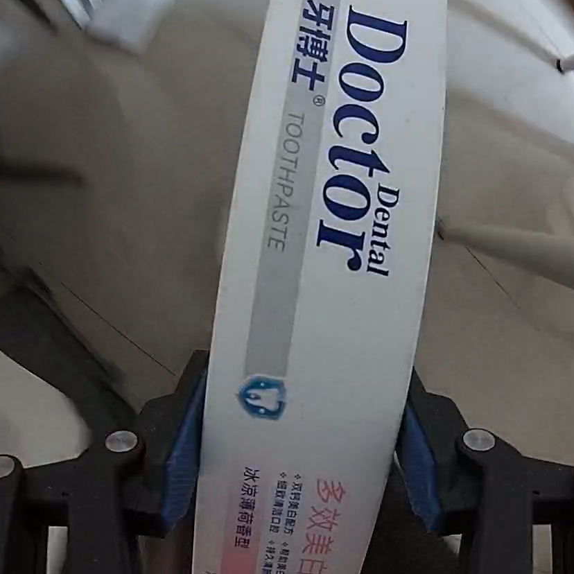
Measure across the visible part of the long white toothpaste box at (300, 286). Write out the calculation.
Actual size ≈ 4.4 cm
Edges: (221, 275), (422, 304)
Size in the image = √((422 - 221)² + (304 - 275)²) = 203 px
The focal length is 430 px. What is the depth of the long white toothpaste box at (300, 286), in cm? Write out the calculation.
Depth = focal length · actual size / size in the image = 430 · 4.4 / 203 = 9.3 cm
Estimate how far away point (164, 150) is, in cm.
67.0
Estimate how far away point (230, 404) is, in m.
0.09
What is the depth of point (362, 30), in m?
0.09
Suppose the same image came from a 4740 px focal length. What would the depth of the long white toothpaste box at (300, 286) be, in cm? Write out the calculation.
Depth = focal length · actual size / size in the image = 4740 · 4.4 / 203 = 102.7 cm
